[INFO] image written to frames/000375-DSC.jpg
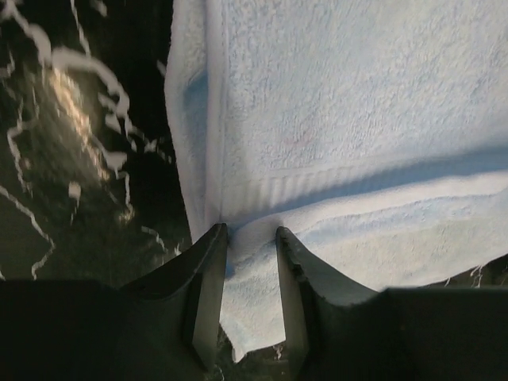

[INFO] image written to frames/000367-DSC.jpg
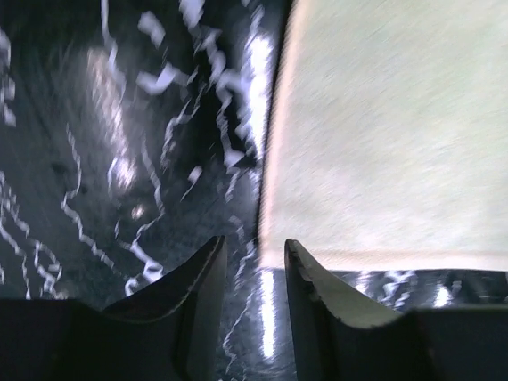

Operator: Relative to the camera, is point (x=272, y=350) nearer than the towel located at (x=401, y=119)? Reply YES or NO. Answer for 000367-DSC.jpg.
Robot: NO
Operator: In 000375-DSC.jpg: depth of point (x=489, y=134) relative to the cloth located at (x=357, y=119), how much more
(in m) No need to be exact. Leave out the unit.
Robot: 0.03
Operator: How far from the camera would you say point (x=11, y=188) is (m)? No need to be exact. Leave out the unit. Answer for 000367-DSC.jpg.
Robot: 0.17
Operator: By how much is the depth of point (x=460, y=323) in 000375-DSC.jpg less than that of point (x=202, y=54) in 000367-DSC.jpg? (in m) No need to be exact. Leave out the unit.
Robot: 0.12
